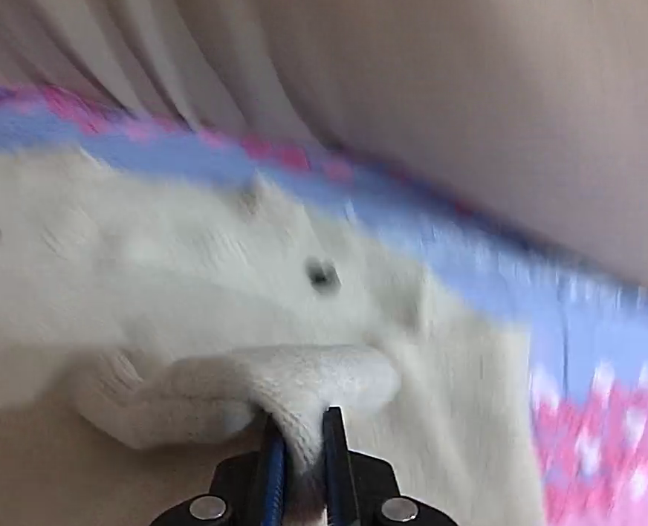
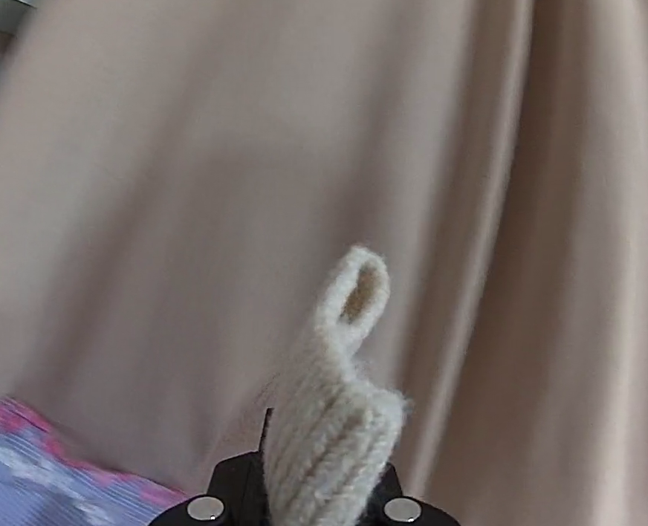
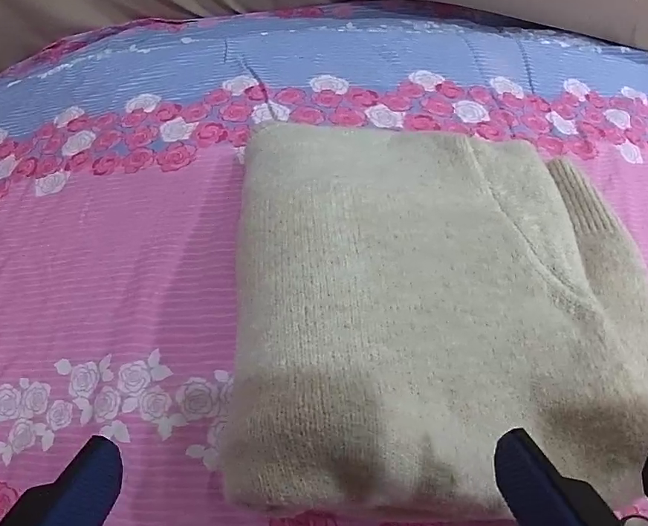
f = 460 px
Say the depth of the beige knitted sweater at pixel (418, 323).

approx. 20.4 centimetres

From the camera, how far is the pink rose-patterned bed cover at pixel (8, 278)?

approx. 30.7 centimetres

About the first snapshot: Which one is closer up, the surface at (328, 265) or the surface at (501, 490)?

the surface at (501, 490)

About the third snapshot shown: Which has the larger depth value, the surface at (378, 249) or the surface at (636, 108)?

the surface at (636, 108)

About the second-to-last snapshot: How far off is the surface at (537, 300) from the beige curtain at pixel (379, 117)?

approx. 20.6 centimetres

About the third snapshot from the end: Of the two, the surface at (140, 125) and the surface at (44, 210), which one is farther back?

the surface at (140, 125)

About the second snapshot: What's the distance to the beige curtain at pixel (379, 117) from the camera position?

approx. 36.8 centimetres

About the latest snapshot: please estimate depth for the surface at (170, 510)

approx. 21.7 centimetres

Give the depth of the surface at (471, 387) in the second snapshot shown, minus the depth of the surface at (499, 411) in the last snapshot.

22.2 centimetres

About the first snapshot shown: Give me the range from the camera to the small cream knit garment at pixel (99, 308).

approx. 22.1 centimetres

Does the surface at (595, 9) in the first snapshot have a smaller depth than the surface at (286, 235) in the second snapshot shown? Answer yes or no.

yes

